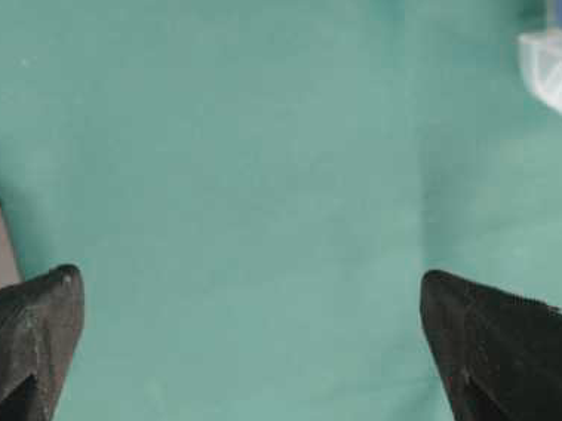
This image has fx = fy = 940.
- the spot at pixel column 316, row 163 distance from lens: 420 mm
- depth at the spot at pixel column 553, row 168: 443 mm
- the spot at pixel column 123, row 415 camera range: 447 mm
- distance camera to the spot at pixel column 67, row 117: 392 mm
